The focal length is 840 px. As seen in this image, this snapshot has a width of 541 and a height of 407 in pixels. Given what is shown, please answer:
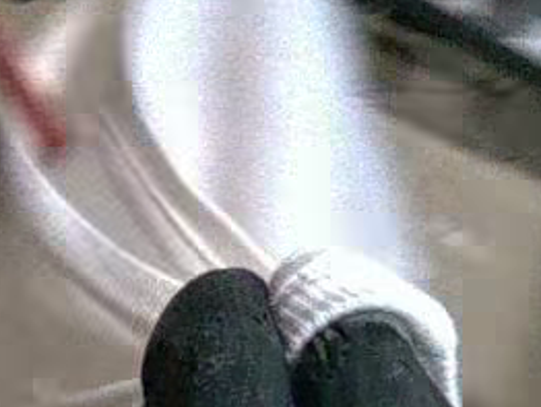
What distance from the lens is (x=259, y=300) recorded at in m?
0.079

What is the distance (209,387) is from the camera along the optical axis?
0.069 metres

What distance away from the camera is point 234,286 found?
0.079 meters

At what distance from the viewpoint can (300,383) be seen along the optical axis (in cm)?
7.7

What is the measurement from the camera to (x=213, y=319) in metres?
0.075

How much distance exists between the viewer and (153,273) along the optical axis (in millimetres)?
115

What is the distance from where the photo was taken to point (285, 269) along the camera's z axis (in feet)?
0.294
